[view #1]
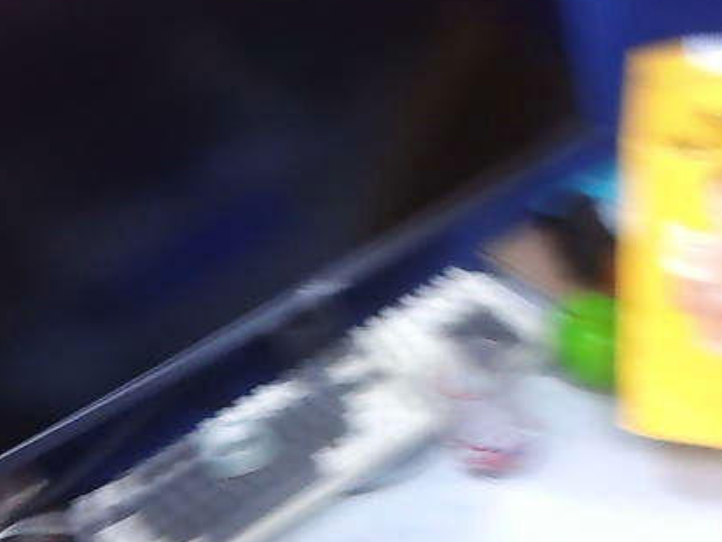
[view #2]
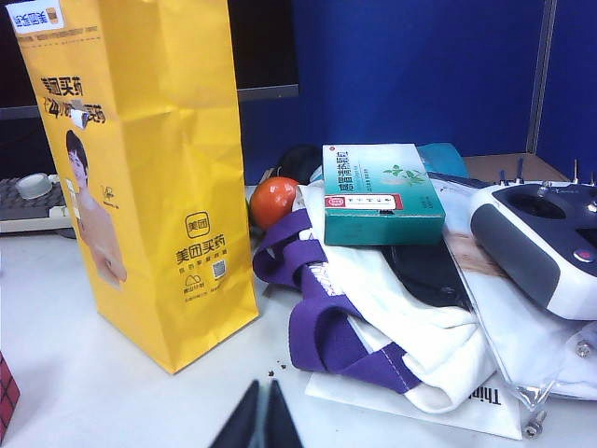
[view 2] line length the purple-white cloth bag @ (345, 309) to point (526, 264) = 0.141 m
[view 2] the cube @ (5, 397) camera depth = 0.320 m
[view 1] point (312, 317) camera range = 0.771 m
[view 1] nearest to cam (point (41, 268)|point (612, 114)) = point (41, 268)
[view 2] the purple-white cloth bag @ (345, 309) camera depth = 0.321 m
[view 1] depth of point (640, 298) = 0.584 m
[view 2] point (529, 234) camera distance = 0.325 m
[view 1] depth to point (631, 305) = 0.591 m
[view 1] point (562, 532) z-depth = 0.597 m
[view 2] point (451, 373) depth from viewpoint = 0.281 m
